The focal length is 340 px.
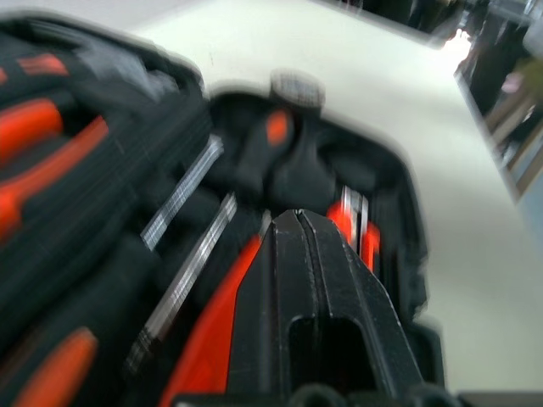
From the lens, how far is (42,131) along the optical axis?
0.460 feet

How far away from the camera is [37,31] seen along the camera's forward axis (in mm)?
187

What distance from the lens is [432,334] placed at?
0.127 metres

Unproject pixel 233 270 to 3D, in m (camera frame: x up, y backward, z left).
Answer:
(-0.026, -0.131, 0.014)

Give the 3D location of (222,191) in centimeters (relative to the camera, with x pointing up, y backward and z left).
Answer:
(0.7, -16.8, 2.4)

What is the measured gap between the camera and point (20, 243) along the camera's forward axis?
10.3 centimetres

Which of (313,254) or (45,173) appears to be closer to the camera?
(313,254)

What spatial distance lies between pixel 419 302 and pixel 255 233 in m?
0.075

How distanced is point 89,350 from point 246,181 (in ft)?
0.326

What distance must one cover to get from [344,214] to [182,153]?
0.284 ft

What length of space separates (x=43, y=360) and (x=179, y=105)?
5.16 inches

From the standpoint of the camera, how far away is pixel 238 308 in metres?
0.062

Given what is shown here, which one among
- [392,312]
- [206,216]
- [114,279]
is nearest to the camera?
[392,312]

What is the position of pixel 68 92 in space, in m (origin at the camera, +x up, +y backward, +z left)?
(0.054, -0.159, 0.097)

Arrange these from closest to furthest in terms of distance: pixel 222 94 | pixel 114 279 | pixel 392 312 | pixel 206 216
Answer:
pixel 392 312
pixel 114 279
pixel 206 216
pixel 222 94

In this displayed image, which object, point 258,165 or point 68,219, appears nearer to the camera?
point 68,219

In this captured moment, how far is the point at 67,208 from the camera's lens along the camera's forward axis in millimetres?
117

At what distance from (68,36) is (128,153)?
0.104 metres

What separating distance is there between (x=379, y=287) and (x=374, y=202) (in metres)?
0.128

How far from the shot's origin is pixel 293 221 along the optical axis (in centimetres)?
8.2

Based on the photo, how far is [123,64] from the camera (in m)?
0.186

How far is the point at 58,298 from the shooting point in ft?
0.339
